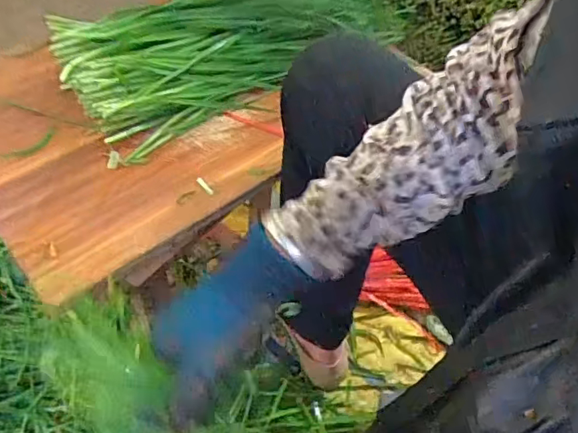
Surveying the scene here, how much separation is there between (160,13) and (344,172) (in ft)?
1.34

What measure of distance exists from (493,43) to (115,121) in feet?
1.34

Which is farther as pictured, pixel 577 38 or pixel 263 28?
pixel 263 28

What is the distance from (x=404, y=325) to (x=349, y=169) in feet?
1.61

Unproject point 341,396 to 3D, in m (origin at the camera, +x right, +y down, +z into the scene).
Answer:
(0.070, 0.241, 0.713)

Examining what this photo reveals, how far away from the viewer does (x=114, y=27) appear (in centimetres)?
61.8

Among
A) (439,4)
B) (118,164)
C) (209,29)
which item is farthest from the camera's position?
(439,4)

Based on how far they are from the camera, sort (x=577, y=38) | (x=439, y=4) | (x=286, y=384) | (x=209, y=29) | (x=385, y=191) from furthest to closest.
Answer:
1. (x=439, y=4)
2. (x=286, y=384)
3. (x=209, y=29)
4. (x=385, y=191)
5. (x=577, y=38)

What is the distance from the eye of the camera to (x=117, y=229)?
52.7cm

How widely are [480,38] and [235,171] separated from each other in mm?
316

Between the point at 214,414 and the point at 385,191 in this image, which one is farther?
the point at 214,414

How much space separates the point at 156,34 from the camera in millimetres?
613

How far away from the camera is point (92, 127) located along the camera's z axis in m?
0.58

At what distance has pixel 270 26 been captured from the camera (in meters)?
0.67

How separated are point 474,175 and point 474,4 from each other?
0.58 meters

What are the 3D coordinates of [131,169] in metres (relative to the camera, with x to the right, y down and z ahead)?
(-0.167, -0.050, 0.570)

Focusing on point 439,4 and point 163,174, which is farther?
point 439,4

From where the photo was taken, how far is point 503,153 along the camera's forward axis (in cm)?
33.4

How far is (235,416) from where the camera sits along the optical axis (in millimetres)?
679

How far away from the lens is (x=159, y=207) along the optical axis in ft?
1.80

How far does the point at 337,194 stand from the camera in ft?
1.11

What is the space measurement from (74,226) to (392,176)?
0.33 m

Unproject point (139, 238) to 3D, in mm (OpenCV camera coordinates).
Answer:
(-147, 21, 526)
